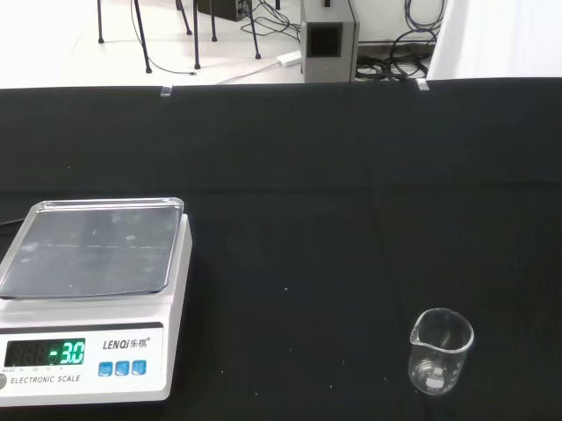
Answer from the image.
Quick one: depth of the spot at pixel (412, 98), in cm? 101.7 centimetres
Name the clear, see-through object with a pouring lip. It is a glass beaker.
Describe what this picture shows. An electronic scale and an empty glass beaker sit on a black-covered surface, with cables, thin dark legs and a grey box on the pale floor behind.
So is the scale at (91, 298) further from the camera than 30 centimetres, would you say? Return a boolean. true
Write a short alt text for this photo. A digital scale and a clear glass beaker on a black tabletop.
